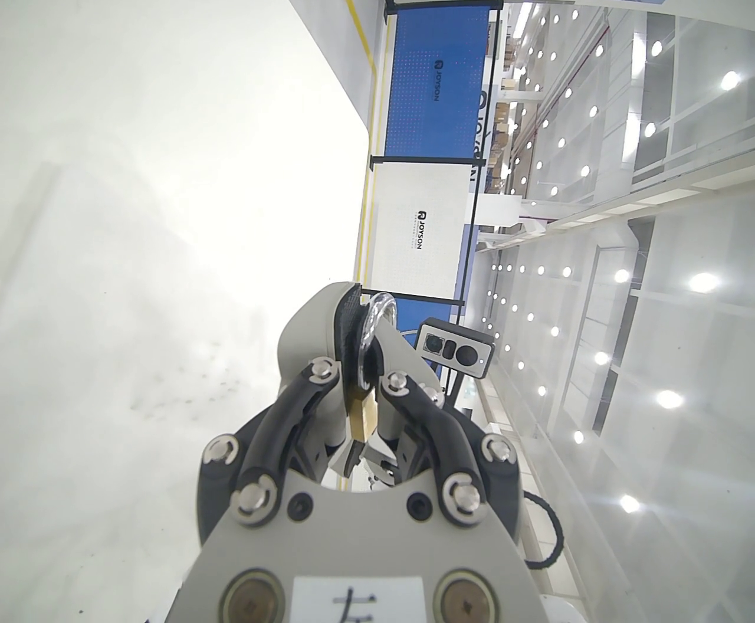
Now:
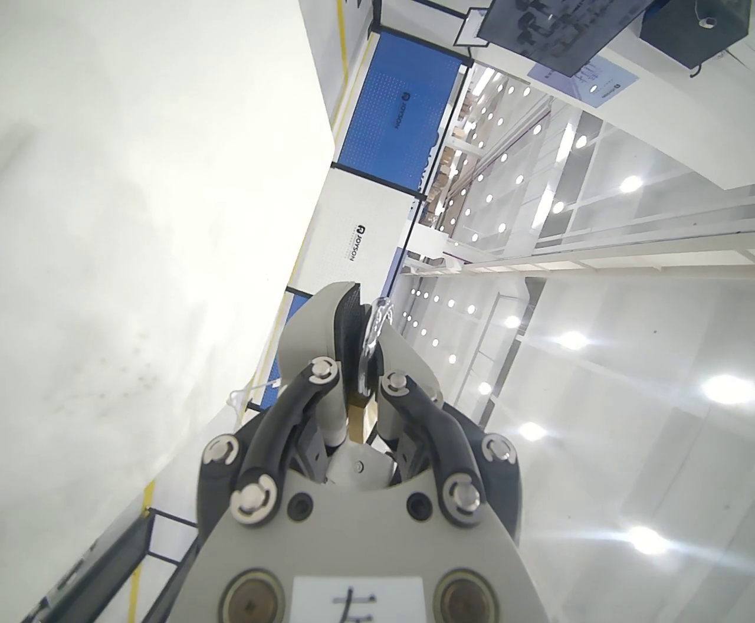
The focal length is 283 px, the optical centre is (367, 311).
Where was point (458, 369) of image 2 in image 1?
[564, 341]
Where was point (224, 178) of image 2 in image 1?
[255, 183]
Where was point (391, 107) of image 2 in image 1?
[427, 81]
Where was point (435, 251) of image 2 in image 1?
[509, 218]
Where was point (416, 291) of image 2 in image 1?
[497, 266]
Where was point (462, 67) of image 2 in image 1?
[492, 13]
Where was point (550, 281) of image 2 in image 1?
[660, 218]
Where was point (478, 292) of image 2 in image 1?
[572, 251]
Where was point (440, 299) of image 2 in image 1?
[527, 269]
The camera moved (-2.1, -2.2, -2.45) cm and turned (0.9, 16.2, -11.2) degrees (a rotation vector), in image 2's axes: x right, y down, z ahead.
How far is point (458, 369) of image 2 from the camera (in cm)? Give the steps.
Match in image 1: (564, 341)
Lens distortion: small
Corrected for the turn = (564, 341) rotated by (-0.9, -16.2, 11.2) degrees = (455, 367)
Disparity in x = 455 - 458 = -3 px, too small to triangulate
Depth by eye ~ 612.4 cm
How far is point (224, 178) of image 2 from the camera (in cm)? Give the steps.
Match in image 1: (255, 183)
Lens distortion: small
Corrected for the turn = (255, 183) rotated by (-0.9, -16.2, 11.2) degrees = (183, 138)
Disparity in x = 183 - 224 = -41 px
Pixels from centre = 183 - 367 = -184 px
Depth = (focal length * move right - pixels from centre * move ahead) / disparity = (283 * (-2.1) - (-184) * (-2.45)) / (-41) = (-594.3 - 450.8) / (-41) = -1045.1 / (-41) = 25.5 cm
